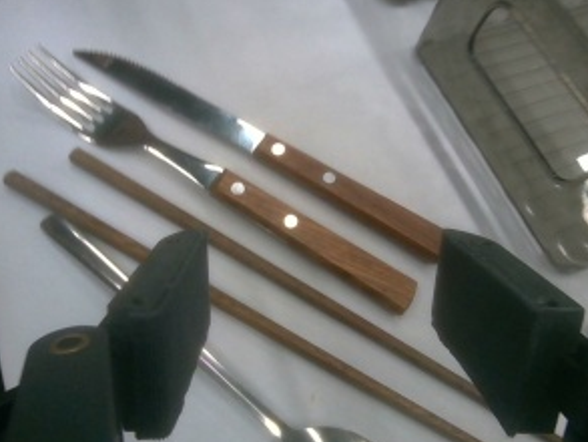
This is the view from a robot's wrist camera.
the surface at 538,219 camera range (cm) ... 20.8
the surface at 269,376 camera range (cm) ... 17.2
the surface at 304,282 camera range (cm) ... 18.9
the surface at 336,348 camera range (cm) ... 18.1
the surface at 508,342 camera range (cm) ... 7.4
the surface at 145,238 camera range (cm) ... 18.6
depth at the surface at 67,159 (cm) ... 19.5
